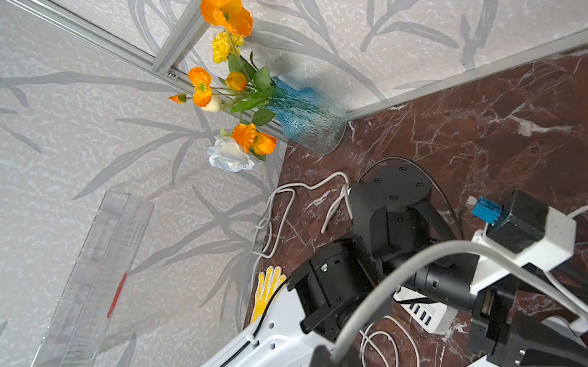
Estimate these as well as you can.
If I'm looking through this camera, how far away is the spot at (190, 346)? Tell me briefly. -> 846 millimeters from the camera.
What is the distance between the camera and the spot at (269, 277)? Tell me briefly. -> Around 824 millimeters.
depth from camera for the spot at (117, 107)
Answer in a sentence. -> I'd estimate 787 millimeters.
Let me check the distance from the spot at (75, 310) to the spot at (190, 346). Answer in a sentence. -> I'd say 271 millimeters.
Let me check the distance from the spot at (366, 198) to the spot at (369, 77). Answer in a sentence. -> They're about 450 millimeters apart.
What's the range from the camera to the spot at (366, 198)? Tell me briefly. -> About 266 millimeters from the camera.
please estimate depth for the spot at (309, 186)
Tell me briefly. -> Depth: 806 millimeters.
